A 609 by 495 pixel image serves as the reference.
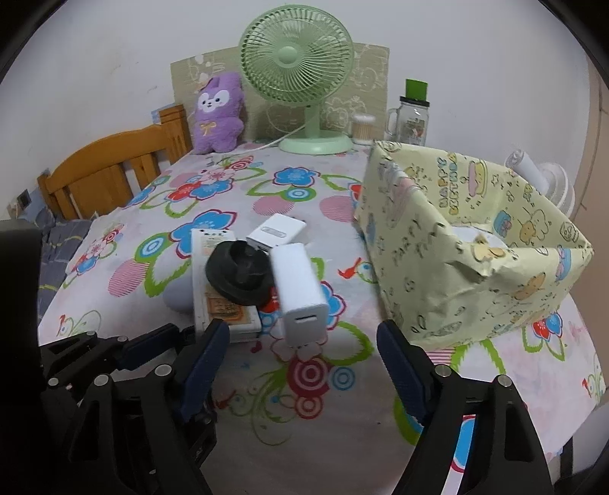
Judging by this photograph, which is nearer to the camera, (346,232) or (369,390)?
(369,390)

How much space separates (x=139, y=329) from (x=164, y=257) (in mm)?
94

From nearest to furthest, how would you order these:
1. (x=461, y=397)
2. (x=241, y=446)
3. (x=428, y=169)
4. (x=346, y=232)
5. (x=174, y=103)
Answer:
1. (x=461, y=397)
2. (x=241, y=446)
3. (x=428, y=169)
4. (x=346, y=232)
5. (x=174, y=103)

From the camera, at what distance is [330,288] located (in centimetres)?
19.3

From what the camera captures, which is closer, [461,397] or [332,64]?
[461,397]

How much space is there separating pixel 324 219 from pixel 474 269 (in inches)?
8.05

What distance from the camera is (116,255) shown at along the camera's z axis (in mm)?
235

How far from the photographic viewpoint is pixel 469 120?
480 mm

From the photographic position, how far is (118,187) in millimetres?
629

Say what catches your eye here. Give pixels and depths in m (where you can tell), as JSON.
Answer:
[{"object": "white charger", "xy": [276, 234], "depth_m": 0.209}, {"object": "glass mug jar", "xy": [413, 118]}, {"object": "green desk fan", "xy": [301, 84], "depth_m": 0.329}, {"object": "bench", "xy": [228, 438], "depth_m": 0.106}, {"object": "white power bank", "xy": [301, 293], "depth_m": 0.134}, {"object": "long white flat box", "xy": [221, 305], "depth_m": 0.150}]

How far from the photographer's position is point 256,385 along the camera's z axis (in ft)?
0.440

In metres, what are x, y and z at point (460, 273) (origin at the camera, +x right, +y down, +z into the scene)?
(0.064, 0.005, 0.080)

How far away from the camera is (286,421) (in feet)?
0.382

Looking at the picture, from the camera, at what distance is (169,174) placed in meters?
0.427

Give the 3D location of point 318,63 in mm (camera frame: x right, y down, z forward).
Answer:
(27, -333, 291)

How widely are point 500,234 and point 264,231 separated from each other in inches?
10.89

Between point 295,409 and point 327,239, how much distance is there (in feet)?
0.543

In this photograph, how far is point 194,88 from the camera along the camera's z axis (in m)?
0.470
